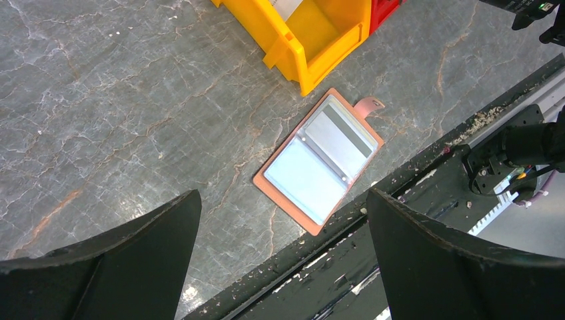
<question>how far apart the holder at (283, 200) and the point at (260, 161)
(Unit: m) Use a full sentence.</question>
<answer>The distance of the holder at (283, 200) from the point at (260, 161) is about 0.053 m.</answer>
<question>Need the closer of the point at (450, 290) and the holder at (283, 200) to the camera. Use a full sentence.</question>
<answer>Between the point at (450, 290) and the holder at (283, 200), the one more in the foreground is the point at (450, 290).</answer>
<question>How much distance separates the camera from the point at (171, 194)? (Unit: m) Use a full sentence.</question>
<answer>In camera coordinates, the point at (171, 194) has a depth of 0.303 m.</answer>
